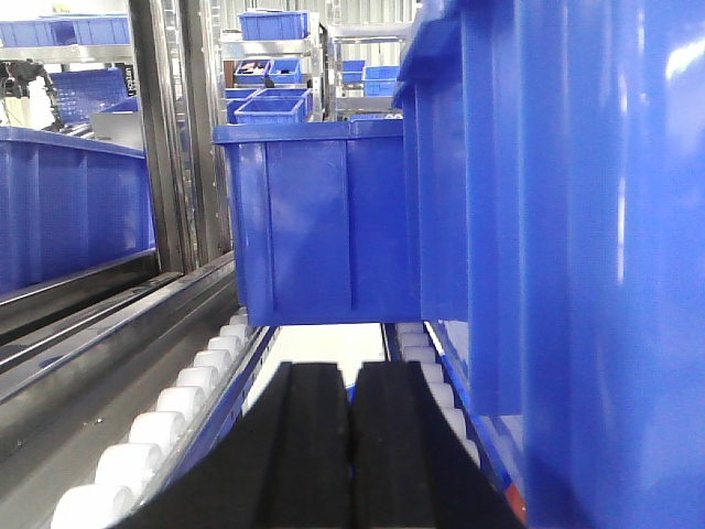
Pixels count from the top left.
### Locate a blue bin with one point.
[595, 276]

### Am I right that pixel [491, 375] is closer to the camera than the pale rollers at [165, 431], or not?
Yes

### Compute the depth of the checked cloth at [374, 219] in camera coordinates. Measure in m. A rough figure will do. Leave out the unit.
Not in the image

